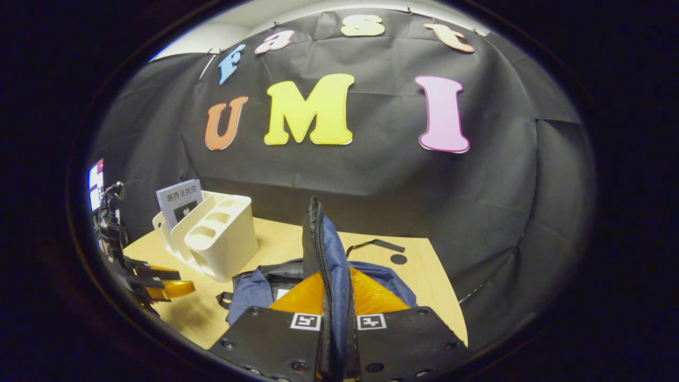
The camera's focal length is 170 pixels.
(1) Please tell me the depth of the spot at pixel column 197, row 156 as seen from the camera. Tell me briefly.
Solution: It's about 72.4 cm away.
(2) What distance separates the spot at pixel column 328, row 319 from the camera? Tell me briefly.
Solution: Depth: 7.3 cm.
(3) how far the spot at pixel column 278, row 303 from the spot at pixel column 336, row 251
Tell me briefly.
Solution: Roughly 6.7 cm in a straight line.
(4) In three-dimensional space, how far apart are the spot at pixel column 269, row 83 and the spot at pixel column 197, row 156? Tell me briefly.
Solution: Best guess: 61.9 cm.
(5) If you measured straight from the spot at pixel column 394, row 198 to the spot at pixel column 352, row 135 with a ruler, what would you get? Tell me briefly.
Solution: They're about 26.4 cm apart.
